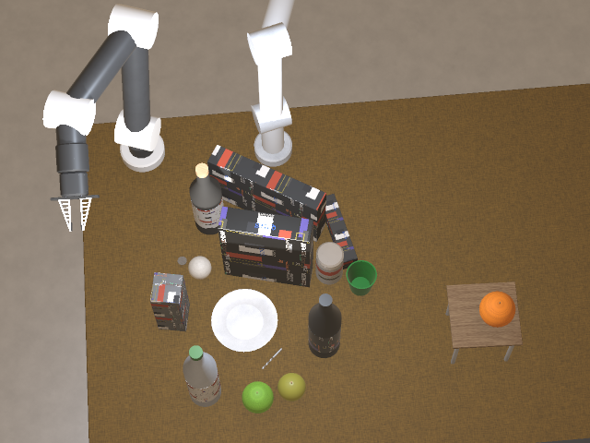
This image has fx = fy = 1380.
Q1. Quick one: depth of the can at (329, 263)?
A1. Around 3.27m.

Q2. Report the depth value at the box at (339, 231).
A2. Around 3.38m.

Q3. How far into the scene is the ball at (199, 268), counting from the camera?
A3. Around 3.34m.

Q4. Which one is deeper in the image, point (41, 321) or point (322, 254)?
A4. Point (41, 321).

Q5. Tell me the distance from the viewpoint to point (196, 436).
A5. Around 3.23m.

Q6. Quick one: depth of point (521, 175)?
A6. Around 3.49m.

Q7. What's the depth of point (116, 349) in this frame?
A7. Around 3.31m.

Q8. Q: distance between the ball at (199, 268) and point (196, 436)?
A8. Around 0.40m.

